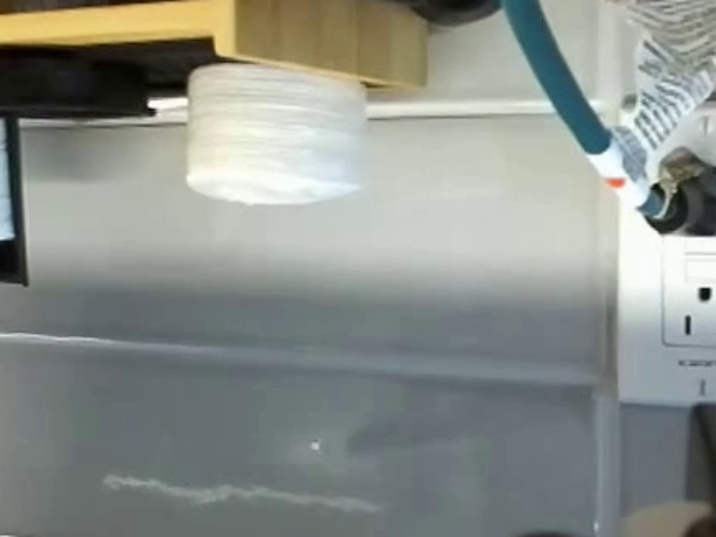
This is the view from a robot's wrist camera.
Please estimate how far the wall outlet at <706, 295> lies from pixel <216, 150>. [inches] Return JSON. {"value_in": 7.0}
In this photo, does the wall outlet at <706, 295> lie less than 7 in from the point the shot was taken from? Return JSON. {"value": false}
Would you say pixel <333, 162> lies more than 9 in from where the camera is? Return JSON. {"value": true}
Does the camera see pixel <216, 150> from a shorter distance than pixel <83, 195>? Return JSON. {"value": true}
Is pixel <227, 78> located more distant from the camera compared to pixel <120, 132>? Return JSON. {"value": false}
How far is pixel <695, 251> from where the picture was taken, in inches? Return JSON. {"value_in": 16.5}
What distance is pixel <37, 48> from the camera at, in inches? Return JSON. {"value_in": 16.6}
